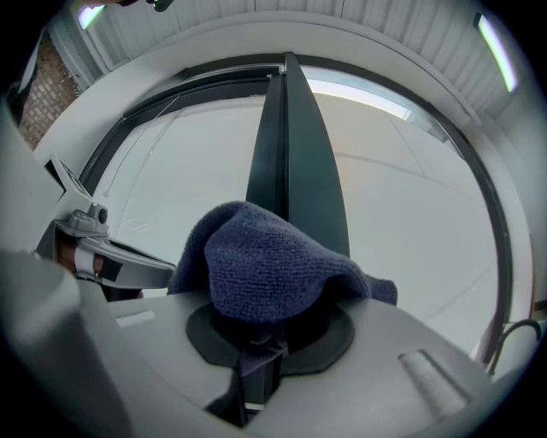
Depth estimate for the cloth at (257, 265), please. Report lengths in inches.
2.2 in
